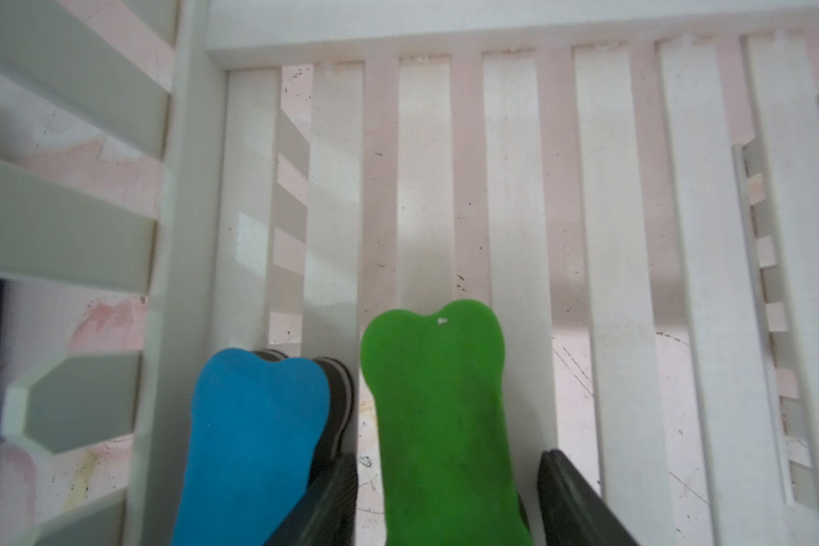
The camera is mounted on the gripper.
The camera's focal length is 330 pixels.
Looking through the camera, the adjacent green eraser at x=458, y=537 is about 7.8 centimetres away.
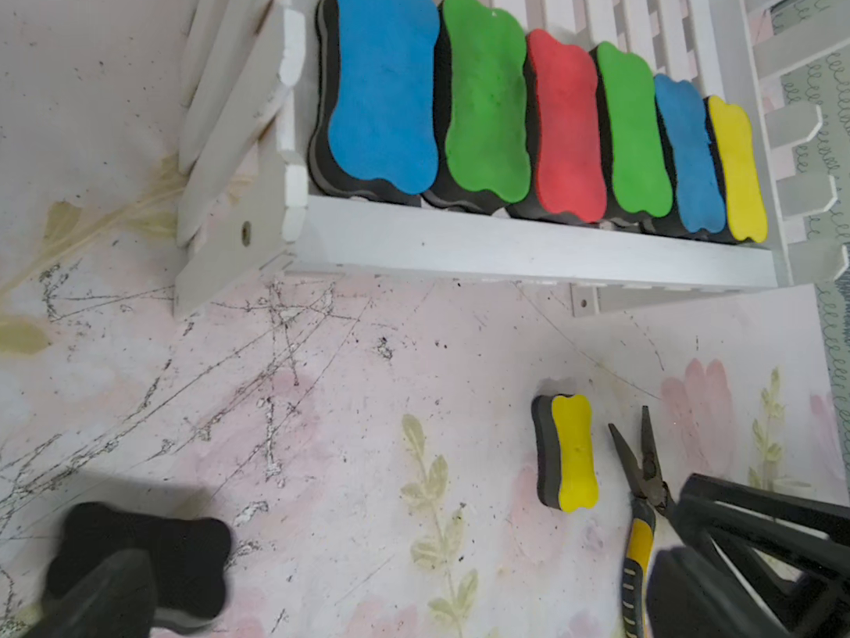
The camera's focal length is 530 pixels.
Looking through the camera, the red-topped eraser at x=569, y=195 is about 19.8 centimetres away.
